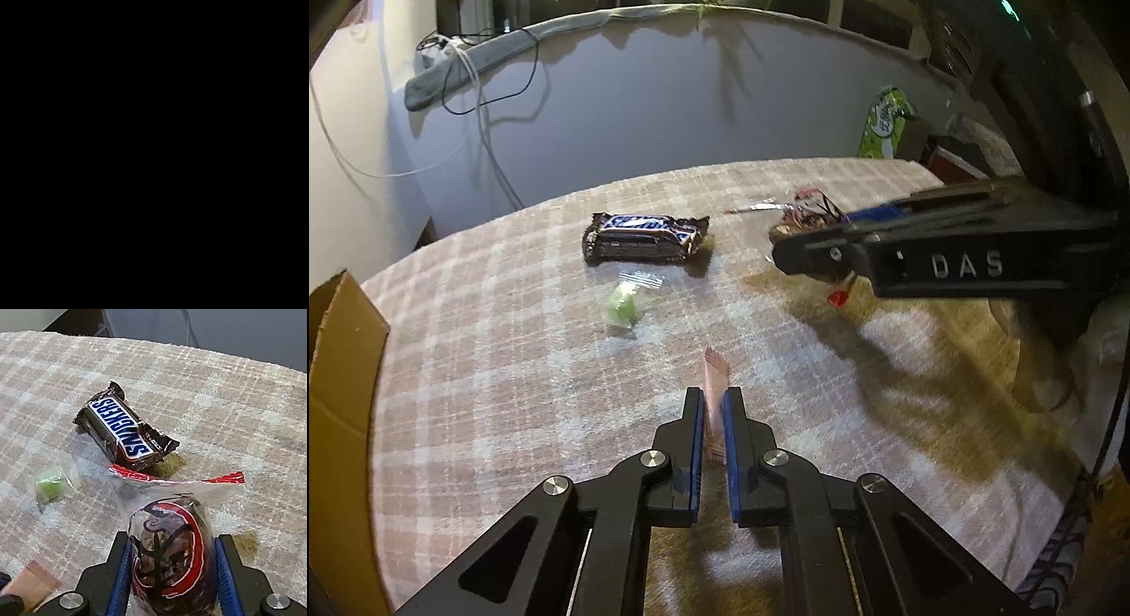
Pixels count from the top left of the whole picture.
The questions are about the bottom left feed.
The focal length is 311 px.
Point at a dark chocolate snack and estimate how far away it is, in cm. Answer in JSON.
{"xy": [171, 549], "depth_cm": 9.3}
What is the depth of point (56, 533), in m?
0.169
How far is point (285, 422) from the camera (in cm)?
18.4
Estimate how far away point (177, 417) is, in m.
0.202
